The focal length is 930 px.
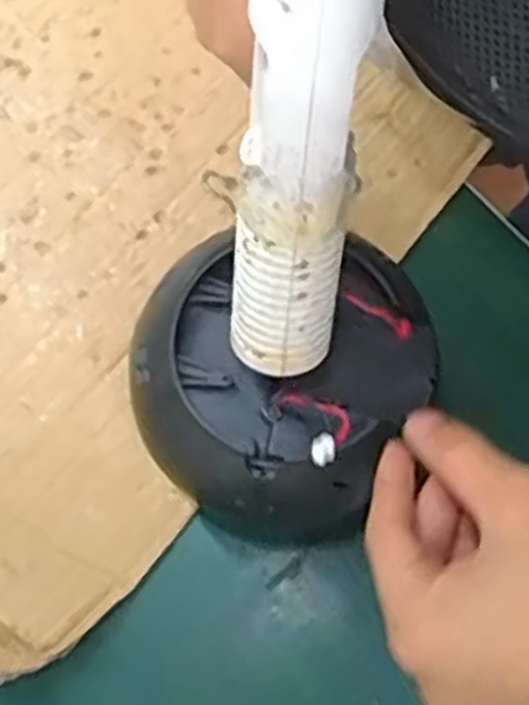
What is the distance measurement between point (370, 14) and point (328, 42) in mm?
16

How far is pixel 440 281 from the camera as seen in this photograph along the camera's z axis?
1.569 ft

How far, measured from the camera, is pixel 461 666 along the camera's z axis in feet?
0.939

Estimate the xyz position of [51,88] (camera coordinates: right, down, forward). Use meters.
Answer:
(-0.123, -0.152, 0.527)

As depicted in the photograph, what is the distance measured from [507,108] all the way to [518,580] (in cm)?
17.7

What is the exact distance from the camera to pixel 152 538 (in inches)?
17.36

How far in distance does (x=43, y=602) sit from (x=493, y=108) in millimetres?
286

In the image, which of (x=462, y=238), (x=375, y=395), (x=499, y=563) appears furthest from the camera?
(x=462, y=238)

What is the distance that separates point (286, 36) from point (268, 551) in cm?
26.2

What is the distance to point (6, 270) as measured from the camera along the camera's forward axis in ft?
1.608

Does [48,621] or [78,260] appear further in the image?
[78,260]

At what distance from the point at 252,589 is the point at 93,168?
23.5 cm

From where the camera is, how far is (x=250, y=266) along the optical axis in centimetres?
32.4

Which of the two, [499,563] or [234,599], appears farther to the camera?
[234,599]

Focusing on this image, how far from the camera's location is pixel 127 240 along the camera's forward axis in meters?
0.496

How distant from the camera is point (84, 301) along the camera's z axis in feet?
1.592

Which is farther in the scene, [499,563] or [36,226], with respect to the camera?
[36,226]

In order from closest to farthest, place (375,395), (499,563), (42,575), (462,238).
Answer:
(499,563) → (375,395) → (42,575) → (462,238)

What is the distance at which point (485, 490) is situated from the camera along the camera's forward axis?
0.999 ft

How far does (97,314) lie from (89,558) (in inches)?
4.74

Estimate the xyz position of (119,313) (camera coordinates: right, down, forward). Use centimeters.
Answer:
(-7.4, -2.1, 48.2)

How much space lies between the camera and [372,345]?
1.292ft

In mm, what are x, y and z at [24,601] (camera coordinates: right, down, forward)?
(-104, 107, 427)
